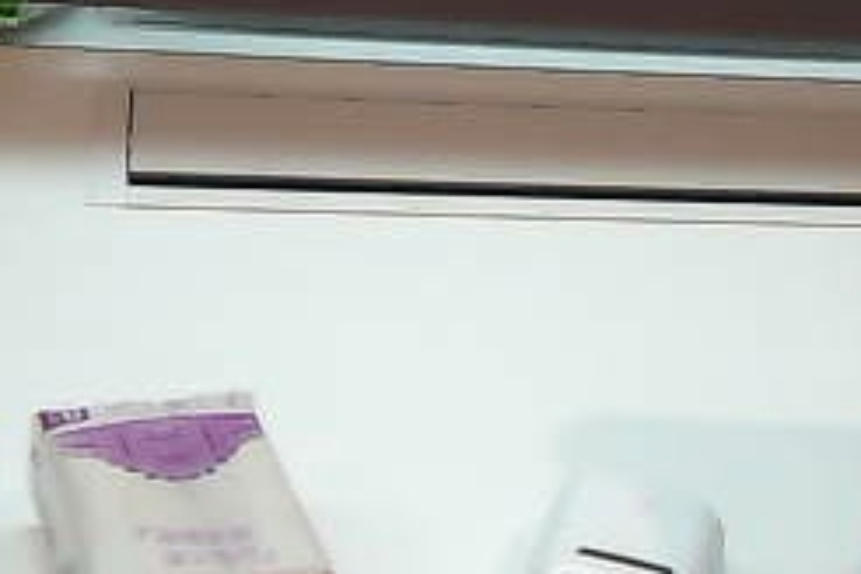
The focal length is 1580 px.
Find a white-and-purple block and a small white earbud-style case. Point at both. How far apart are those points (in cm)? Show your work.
White-and-purple block: pixel (176, 540), depth ≈ 32.5 cm
Small white earbud-style case: pixel (628, 572), depth ≈ 34.1 cm
Gap across the image ≈ 9.5 cm
Depth gap = 34.1 − 32.5 = 1.6 cm
Distance = √(gap across the image² + depth gap²) = √(9.5² + 1.6²) = 9.6 cm
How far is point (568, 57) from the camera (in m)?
0.70
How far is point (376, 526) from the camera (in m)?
0.39
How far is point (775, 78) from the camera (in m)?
0.71
